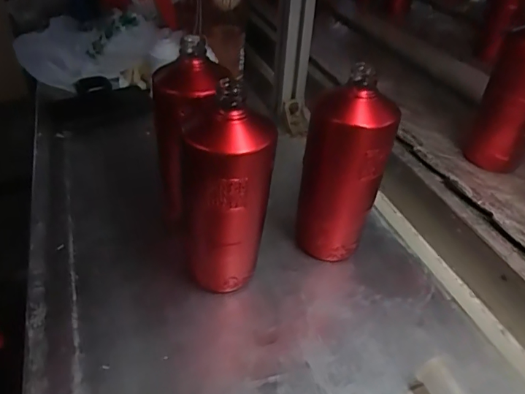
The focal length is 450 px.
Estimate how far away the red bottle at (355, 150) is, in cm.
47.0
